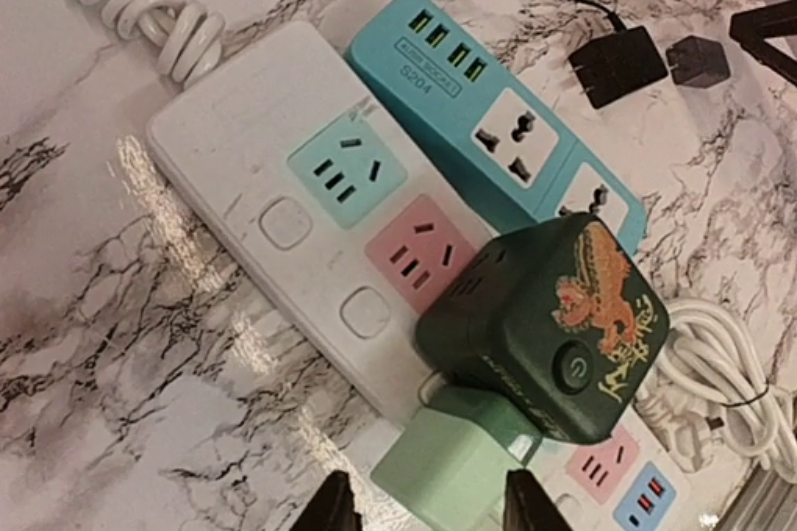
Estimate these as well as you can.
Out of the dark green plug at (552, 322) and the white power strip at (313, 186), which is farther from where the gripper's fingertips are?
the white power strip
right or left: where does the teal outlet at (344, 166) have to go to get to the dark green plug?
right
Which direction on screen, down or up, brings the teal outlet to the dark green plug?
down
